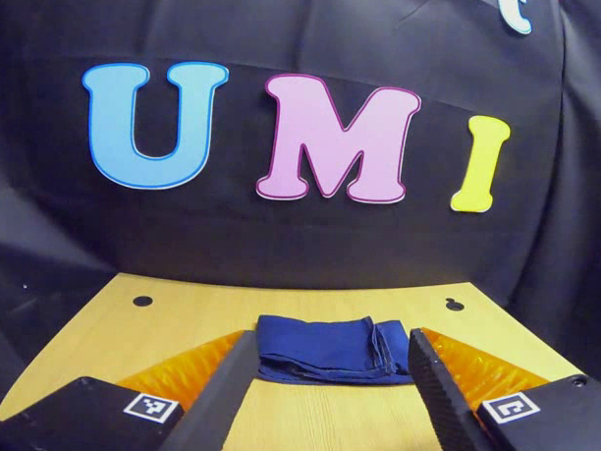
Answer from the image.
How far away does the dark blue jeans at (330,350) sit from the point where this was shot? Use centimeters. Answer: approx. 62.6 centimeters
What's the length of the vector from the surface at (262,275) to the dark blue jeans at (330,350)? Use centimeters. Answer: approx. 32.7 centimeters
distance from camera to the surface at (365,132)? Use centimeters. Answer: approx. 67.9 centimeters
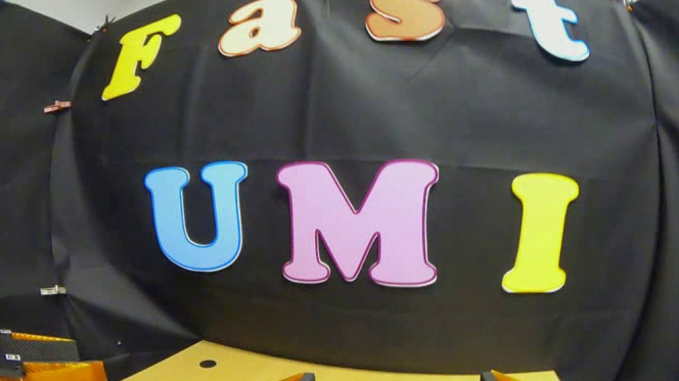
How far away does the surface at (327,285) sit from the point where this was shot? Use centimeters. Answer: approx. 75.1 centimeters
What's the length of the vector from the surface at (588,14) to the surface at (486,156)? Use centimeters. Answer: approx. 64.2 centimeters
distance from camera to the surface at (299,351)? Use centimeters. Answer: approx. 82.8 centimeters
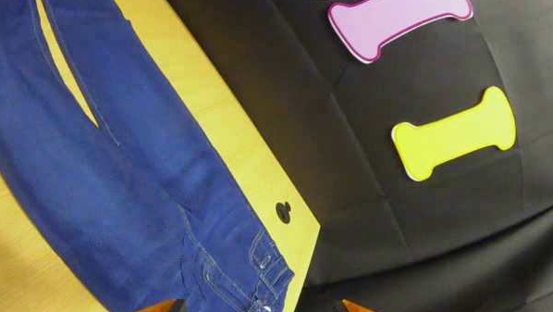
How far away does the surface at (125,215) sit from the point where this was shot? Use centimeters. Answer: approx. 28.4 centimeters
What's the length of the vector from the surface at (148,222) to the surface at (239,268)? Use centimeters. Answer: approx. 17.6 centimeters
distance from camera to the surface at (85,39)? Use centimeters. Answer: approx. 33.1 centimeters
